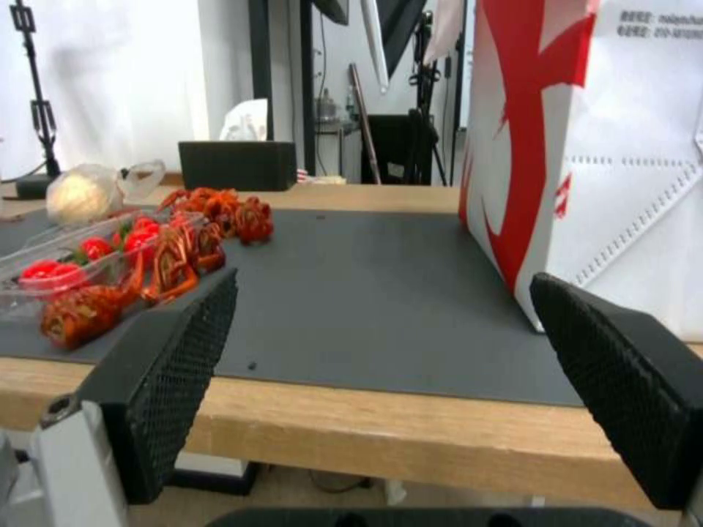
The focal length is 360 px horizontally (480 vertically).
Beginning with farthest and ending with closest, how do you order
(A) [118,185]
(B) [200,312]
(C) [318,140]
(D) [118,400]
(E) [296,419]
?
(C) [318,140] > (A) [118,185] > (E) [296,419] > (B) [200,312] > (D) [118,400]

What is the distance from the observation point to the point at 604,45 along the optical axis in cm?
21.7

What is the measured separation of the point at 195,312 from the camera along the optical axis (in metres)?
0.09

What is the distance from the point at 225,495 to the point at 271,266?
0.96 meters

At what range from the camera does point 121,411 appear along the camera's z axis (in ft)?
0.22

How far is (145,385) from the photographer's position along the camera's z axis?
0.241 feet

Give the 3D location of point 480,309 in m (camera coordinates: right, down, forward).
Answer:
(0.107, 0.028, 0.296)

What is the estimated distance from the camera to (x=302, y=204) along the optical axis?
2.096ft

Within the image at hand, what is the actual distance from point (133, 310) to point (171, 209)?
7.68 inches

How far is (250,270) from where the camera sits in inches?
14.85

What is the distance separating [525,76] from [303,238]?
0.29 metres

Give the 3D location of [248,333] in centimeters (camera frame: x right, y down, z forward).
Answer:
(-7.9, 4.0, 27.2)

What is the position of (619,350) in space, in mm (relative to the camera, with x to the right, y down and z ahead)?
(62, 15, 82)

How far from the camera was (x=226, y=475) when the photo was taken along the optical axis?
3.678 ft

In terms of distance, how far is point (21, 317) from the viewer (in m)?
0.28

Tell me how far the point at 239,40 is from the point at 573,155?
0.94 m

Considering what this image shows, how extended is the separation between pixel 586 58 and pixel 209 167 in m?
0.70

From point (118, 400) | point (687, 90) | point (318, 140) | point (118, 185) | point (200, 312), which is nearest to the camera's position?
point (118, 400)

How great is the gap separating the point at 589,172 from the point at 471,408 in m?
0.14

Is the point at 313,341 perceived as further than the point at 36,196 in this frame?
No

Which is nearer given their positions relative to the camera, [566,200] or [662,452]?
[662,452]

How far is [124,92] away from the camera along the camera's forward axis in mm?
849

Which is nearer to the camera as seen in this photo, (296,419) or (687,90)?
(296,419)
